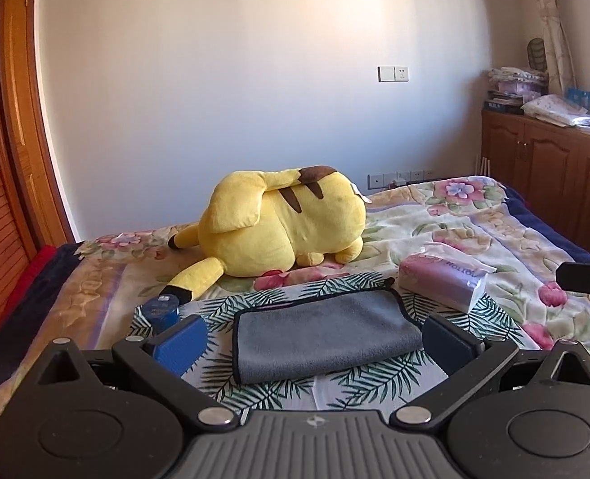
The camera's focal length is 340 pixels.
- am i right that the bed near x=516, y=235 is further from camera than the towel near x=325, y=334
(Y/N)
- Y
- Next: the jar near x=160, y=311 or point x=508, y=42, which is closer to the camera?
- Going with the jar near x=160, y=311.
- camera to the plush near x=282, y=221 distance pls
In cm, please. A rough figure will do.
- It's 72 cm away.
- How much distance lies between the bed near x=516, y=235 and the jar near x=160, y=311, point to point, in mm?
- I get 866 mm.
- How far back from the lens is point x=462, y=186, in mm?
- I'd estimate 1017 mm.
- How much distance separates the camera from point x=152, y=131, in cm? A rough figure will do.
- 154 cm or so.
